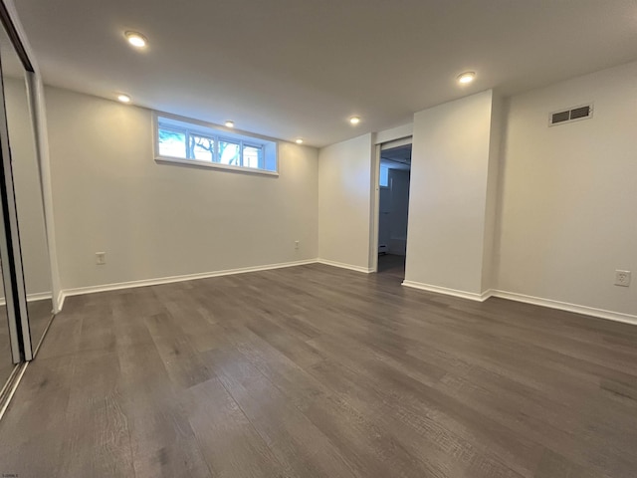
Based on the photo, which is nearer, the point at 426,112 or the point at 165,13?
the point at 165,13

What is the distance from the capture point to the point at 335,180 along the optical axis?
4828 mm

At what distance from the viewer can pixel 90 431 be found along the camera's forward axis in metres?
1.08

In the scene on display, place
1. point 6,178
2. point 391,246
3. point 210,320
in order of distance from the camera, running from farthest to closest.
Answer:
point 391,246 > point 210,320 > point 6,178

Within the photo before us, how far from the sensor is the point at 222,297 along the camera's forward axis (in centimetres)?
293

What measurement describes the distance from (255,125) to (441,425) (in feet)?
13.1

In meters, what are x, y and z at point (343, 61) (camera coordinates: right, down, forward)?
(0.22, -1.54, 2.21)

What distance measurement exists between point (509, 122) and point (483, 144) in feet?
1.64

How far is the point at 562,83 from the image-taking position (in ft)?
8.38

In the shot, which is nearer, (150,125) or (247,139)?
(150,125)

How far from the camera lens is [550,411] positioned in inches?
47.9

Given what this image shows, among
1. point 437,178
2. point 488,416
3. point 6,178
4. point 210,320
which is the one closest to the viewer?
point 488,416

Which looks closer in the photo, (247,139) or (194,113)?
(194,113)

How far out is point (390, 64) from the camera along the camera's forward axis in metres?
2.25

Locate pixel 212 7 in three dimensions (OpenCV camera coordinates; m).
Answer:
(-0.69, -1.50, 1.65)

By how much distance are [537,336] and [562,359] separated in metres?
0.37

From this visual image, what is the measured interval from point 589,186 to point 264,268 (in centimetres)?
425

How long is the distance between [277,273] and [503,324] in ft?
10.0

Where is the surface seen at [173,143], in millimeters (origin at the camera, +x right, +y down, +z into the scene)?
(-2075, -1362, 3654)

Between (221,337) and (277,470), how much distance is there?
121cm

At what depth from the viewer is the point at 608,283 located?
2.38 meters

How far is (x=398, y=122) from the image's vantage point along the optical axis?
12.2 feet

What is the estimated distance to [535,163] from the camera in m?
2.75
